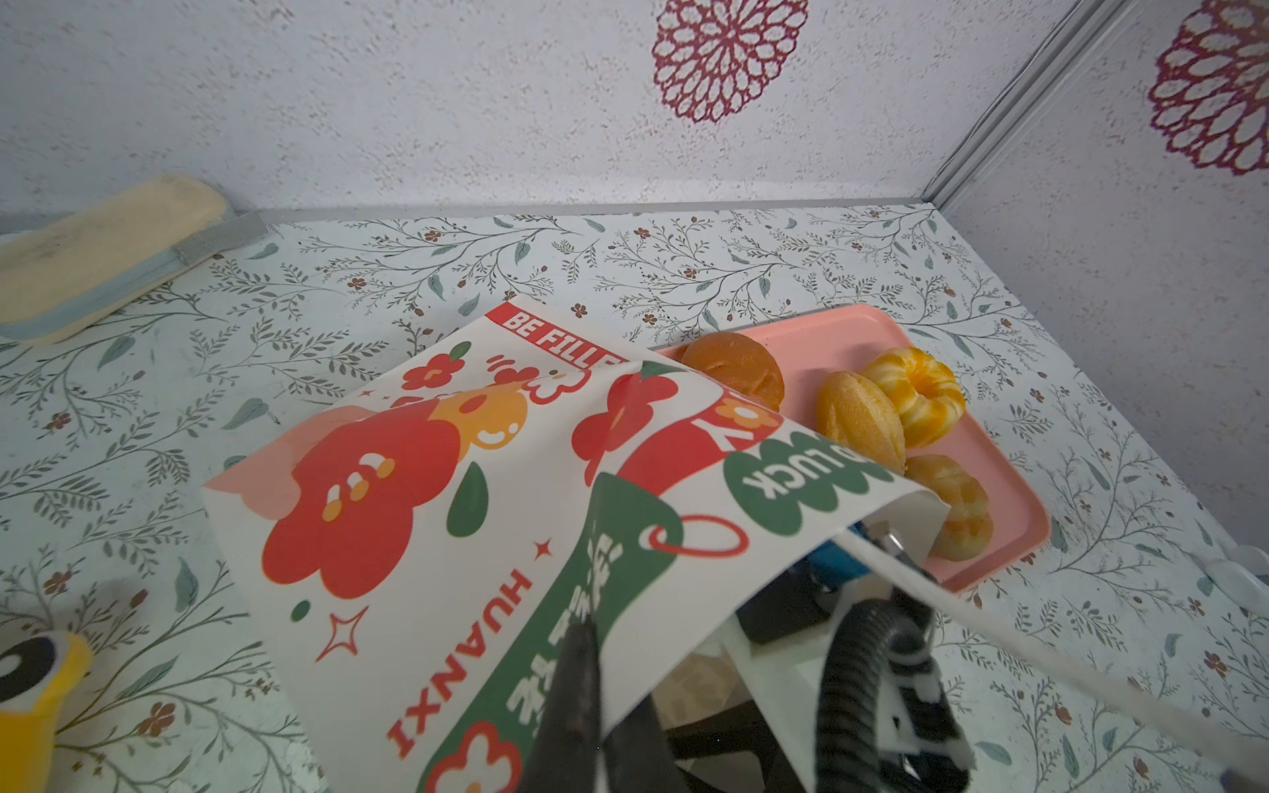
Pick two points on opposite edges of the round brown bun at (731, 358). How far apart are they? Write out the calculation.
Physical size ≈ 8.5 cm
Opposite edges: (696, 340), (783, 385)
Size in pixels = sqrt((783 - 696)^2 + (385 - 340)^2) = 98 px
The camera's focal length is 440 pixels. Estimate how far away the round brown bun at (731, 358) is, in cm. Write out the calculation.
Depth = focal length * physical size / size in pixels = 440 * 8.5 / 98 = 38.2 cm
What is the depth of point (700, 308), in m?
0.486
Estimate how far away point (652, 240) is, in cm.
52.8
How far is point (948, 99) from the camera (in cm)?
60.5
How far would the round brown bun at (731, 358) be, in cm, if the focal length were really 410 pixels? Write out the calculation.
Depth = focal length * physical size / size in pixels = 410 * 8.5 / 98 = 35.6 cm
